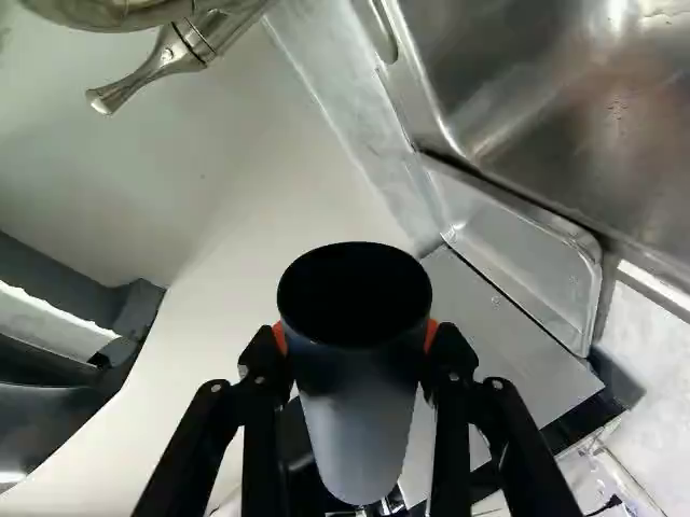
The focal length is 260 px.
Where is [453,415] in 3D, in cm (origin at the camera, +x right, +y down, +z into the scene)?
(4.1, 6.0, 10.6)

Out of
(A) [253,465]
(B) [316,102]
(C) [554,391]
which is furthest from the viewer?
(B) [316,102]

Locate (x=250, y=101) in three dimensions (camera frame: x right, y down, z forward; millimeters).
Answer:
(-151, -243, 371)

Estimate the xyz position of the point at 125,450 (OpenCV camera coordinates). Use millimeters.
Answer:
(-665, 529, 729)

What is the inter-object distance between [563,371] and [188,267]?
2.026 feet

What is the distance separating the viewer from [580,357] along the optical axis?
12.79 inches

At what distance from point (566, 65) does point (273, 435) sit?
1.426ft

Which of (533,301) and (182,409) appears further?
(182,409)

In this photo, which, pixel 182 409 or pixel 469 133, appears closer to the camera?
pixel 469 133

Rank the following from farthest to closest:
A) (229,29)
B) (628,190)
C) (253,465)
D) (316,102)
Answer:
(316,102)
(229,29)
(628,190)
(253,465)

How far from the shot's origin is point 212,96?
35.5cm

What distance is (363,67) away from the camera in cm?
36.2

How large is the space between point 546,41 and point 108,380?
0.66 metres

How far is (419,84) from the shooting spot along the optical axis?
0.29 metres

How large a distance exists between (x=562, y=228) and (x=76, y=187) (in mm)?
602

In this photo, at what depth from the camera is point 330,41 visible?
13.25 inches

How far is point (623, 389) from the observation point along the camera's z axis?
32.3cm

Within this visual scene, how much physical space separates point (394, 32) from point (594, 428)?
1.594 feet

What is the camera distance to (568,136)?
0.25m

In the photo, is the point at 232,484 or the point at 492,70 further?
the point at 232,484

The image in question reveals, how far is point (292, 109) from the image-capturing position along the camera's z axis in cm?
39.2

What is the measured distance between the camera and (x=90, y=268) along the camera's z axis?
0.43m

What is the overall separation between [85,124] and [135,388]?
1.903 ft
